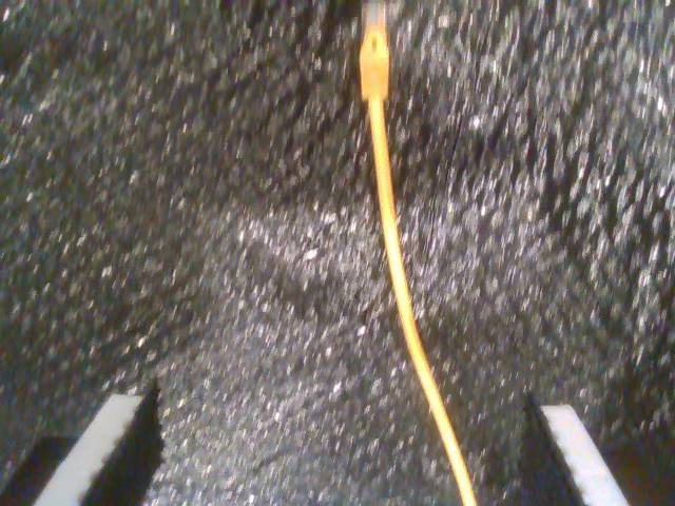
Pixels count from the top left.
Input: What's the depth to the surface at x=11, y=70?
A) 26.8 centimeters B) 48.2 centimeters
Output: A
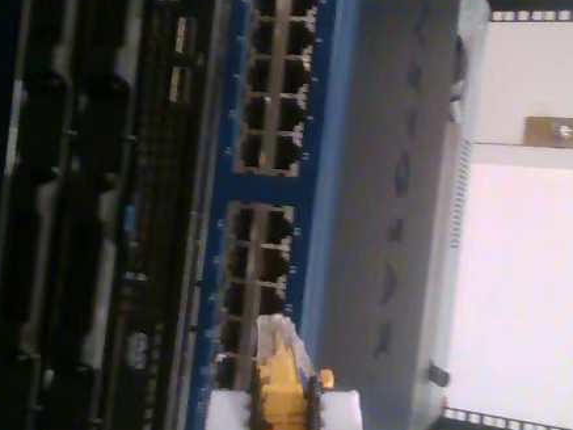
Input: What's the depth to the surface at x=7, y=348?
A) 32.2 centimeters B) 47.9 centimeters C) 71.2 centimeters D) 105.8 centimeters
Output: A
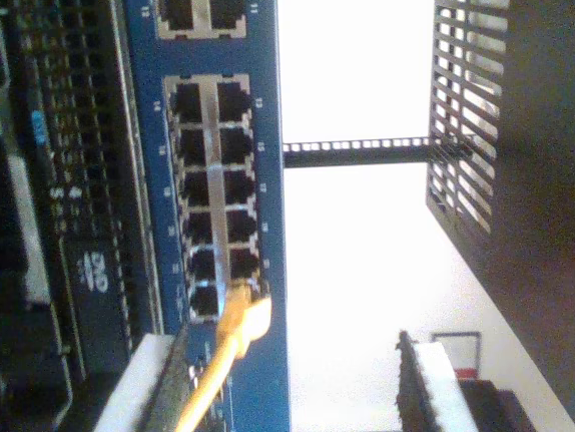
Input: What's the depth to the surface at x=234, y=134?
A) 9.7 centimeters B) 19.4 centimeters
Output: B
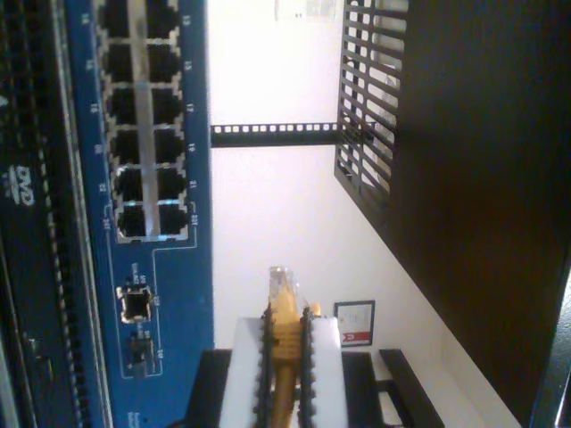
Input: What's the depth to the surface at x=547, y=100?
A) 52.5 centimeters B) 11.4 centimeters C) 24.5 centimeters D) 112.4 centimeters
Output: C
